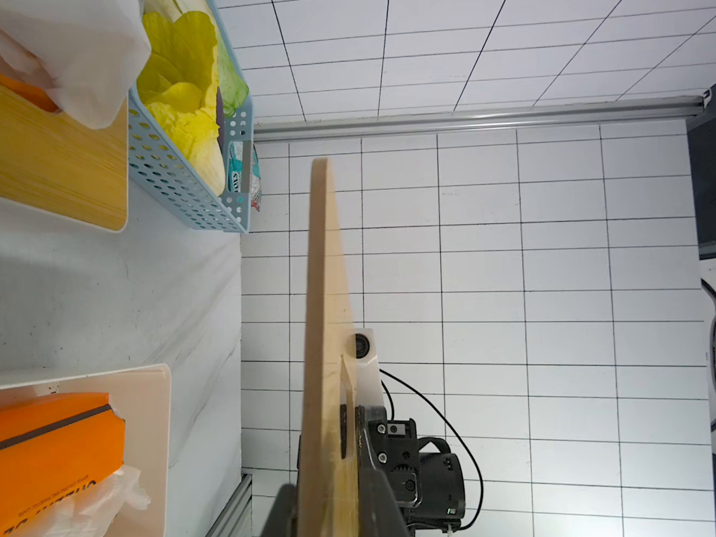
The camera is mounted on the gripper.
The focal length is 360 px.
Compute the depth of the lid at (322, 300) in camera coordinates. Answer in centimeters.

I'd estimate 9.2 cm.

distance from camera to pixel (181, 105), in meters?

About 0.316 m from the camera.

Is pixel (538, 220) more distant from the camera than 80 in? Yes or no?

No

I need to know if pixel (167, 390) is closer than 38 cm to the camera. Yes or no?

Yes

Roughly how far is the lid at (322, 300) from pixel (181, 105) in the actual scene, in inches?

They're about 12.0 in apart.

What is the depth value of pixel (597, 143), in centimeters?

85.8 cm.

